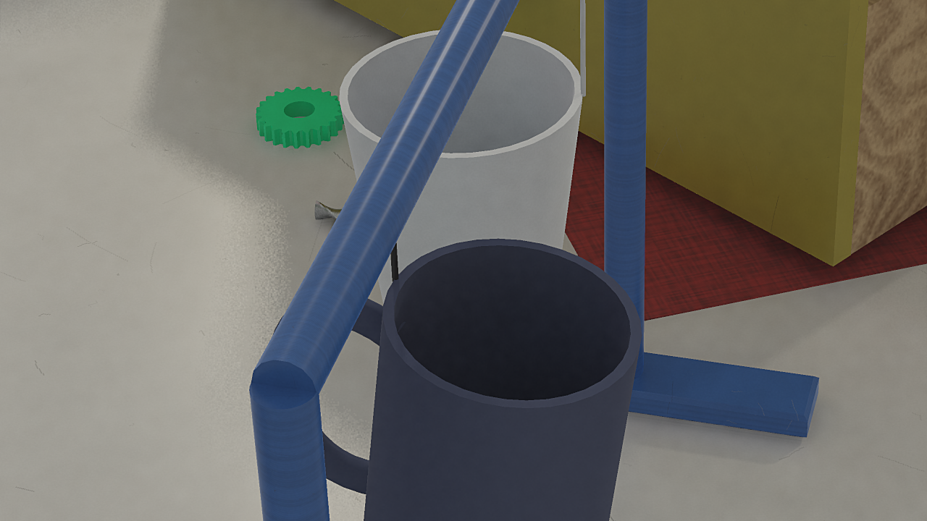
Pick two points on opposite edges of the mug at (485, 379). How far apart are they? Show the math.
True size ≈ 6.9 cm
Edges: (376, 379), (634, 379)
Size in pixels = 634 - 376 = 258 px
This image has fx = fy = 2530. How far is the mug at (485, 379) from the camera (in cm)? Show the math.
Distance from the camera = focal length * true size / size in pixels = 2530 * 6.9 / 258 = 67.7 cm
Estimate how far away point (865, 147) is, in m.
1.093
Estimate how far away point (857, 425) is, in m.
1.044
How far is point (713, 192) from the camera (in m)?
1.152
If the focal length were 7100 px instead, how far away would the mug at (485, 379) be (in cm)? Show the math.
Distance from the camera = focal length * true size / size in pixels = 7100 * 6.9 / 258 = 189.9 cm
